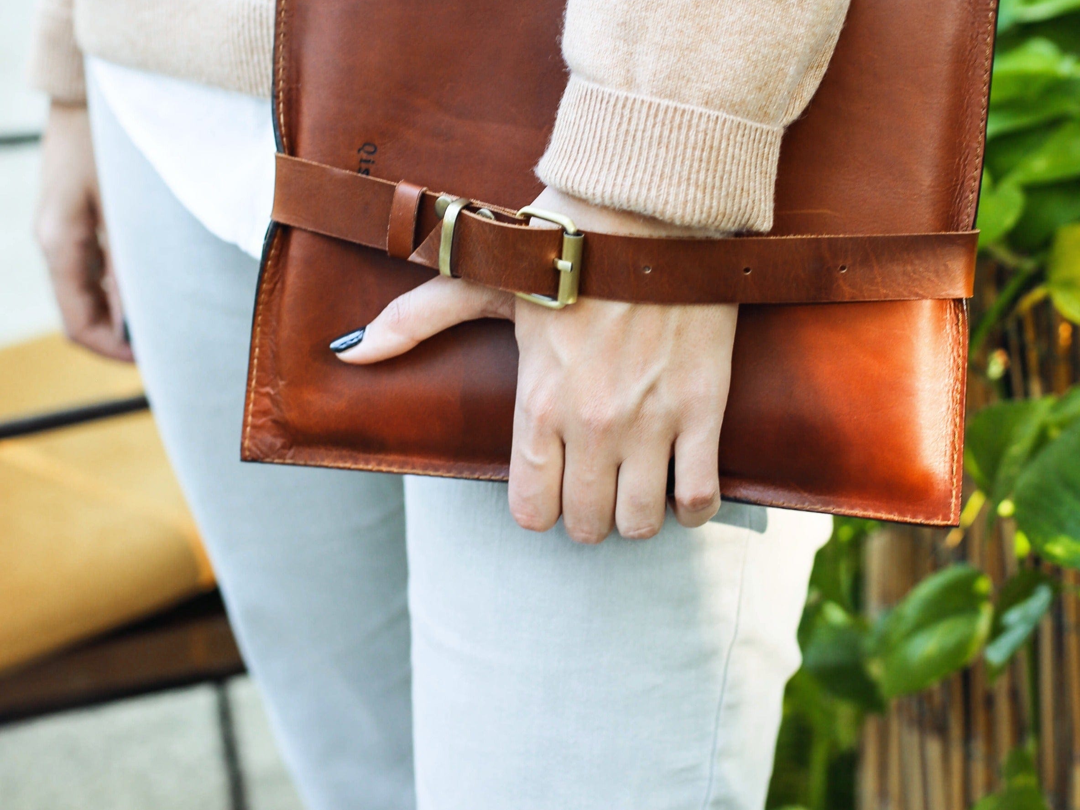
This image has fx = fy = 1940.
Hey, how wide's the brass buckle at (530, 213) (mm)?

~33 millimeters

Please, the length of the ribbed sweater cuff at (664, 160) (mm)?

~82 millimeters

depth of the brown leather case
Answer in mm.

~770 millimeters

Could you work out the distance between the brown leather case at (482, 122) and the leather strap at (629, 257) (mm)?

~95 millimeters

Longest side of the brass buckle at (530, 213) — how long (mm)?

~57 millimeters

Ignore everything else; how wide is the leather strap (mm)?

~25 millimeters

